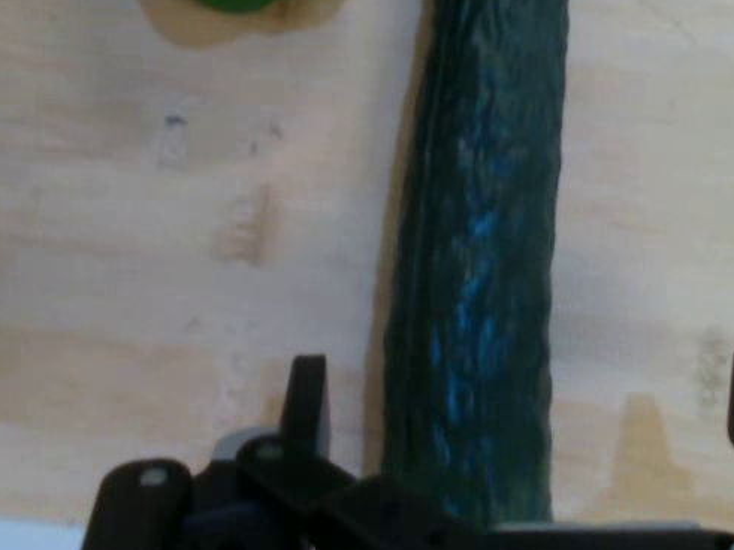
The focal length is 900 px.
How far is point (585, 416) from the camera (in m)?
0.24
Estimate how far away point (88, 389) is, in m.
0.23
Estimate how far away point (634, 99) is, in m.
0.26
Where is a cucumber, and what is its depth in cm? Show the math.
Pixel: (467, 441)
Endpoints: (404, 190), (555, 197)
Size in pixels = sqrt((555 - 404)**2 + (197 - 190)**2) = 151 px
Actual size ~ 3.7 cm
Depth = focal length * actual size / size in pixels = 900 * 3.7 / 151 = 22.1 cm
